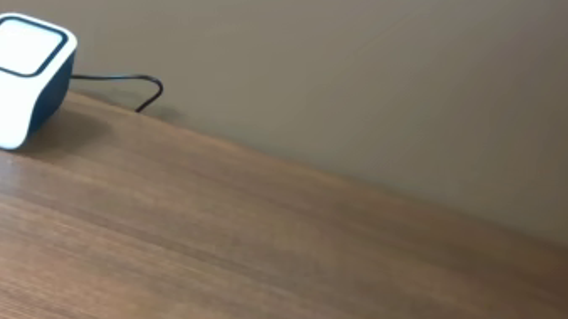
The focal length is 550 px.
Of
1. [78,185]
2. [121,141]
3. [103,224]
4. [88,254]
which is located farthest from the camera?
[121,141]

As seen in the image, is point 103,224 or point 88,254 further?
point 103,224

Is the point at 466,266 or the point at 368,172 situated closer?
the point at 466,266

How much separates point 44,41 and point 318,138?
322 millimetres

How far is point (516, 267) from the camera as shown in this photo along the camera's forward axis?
60.4cm

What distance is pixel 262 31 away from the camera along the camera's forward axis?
59.7 cm

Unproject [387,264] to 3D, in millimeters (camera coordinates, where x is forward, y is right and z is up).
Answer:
(518, 92, -96)

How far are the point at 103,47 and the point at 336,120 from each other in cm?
28.2

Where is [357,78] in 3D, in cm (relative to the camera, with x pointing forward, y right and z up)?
(61.9, 7.9, 9.1)

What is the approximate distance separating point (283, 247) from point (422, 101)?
10.17 inches

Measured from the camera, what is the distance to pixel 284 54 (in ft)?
1.996

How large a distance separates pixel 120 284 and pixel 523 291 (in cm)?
39.5

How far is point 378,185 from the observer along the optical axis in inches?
26.51

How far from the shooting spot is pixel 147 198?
1.539 feet

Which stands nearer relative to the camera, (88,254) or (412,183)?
(88,254)

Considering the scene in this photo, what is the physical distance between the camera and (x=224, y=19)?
0.592m

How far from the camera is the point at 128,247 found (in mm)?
403

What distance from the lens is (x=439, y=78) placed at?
0.620 meters

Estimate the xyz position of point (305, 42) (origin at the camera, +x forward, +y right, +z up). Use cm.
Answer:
(60.3, 2.1, 12.8)

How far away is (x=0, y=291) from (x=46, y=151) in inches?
7.29

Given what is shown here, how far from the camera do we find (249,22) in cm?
59.3

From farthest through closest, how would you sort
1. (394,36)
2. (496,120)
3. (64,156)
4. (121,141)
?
(496,120) > (394,36) > (121,141) > (64,156)

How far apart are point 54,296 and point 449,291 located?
1.132 ft
